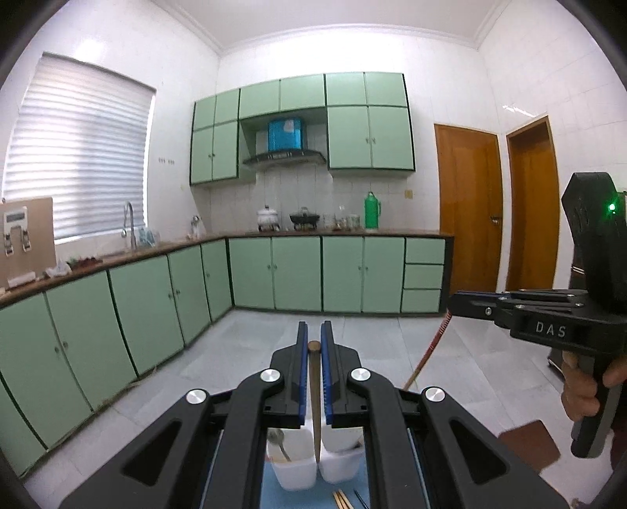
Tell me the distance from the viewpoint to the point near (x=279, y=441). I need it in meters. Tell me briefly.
Depth: 0.29 metres.

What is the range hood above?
The range hood is above the pots on the counter.

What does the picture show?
A kitchen with green cabinets, seen past the dark jaws of a gripper, with a hand holding another gripper device at the right.

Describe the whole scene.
Green cabinets with a dark countertop run along two walls of a white-tiled kitchen, with a window on the left and brown doors on the right. In front, a gripper's jaws are around an upright wooden stick above white containers holding utensils. At the right, a hand holds a black device marked DAS.

